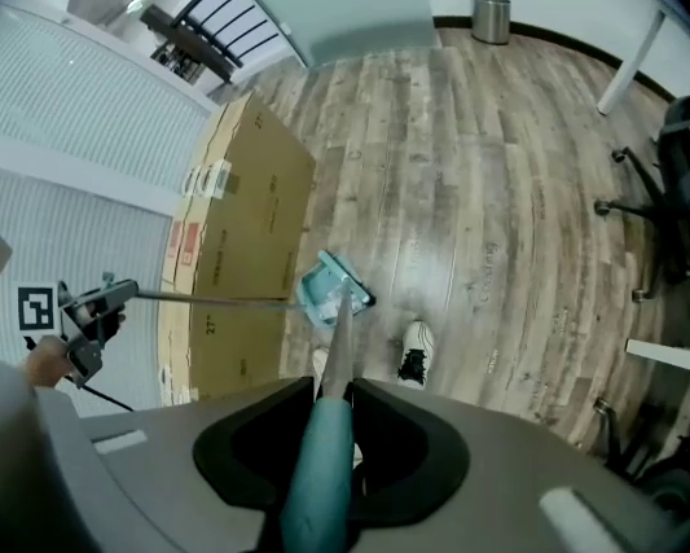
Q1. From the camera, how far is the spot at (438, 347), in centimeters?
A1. It's 61.7 cm away.

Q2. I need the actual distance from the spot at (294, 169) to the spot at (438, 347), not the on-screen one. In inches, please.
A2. The distance is about 34.5 in.

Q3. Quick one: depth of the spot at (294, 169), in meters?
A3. The spot at (294, 169) sits about 0.740 m away.

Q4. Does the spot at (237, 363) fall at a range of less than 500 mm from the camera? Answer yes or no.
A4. no

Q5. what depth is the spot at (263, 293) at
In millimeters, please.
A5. The camera is 684 mm from the spot at (263, 293).

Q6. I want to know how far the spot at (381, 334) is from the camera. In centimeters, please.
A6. 69.2 cm or so.

